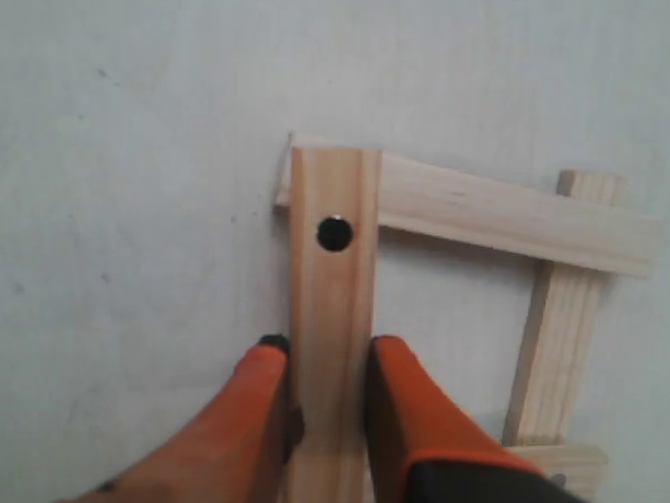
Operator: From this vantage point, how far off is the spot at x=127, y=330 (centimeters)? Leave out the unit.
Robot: 13
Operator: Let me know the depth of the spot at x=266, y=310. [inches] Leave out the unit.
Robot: 6
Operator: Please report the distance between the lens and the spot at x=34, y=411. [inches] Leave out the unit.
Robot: 5
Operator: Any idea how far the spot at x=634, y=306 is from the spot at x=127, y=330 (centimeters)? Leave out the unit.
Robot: 15
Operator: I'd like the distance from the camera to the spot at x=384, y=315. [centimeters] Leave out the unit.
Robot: 15
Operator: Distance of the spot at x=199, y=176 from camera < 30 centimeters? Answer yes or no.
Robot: Yes.
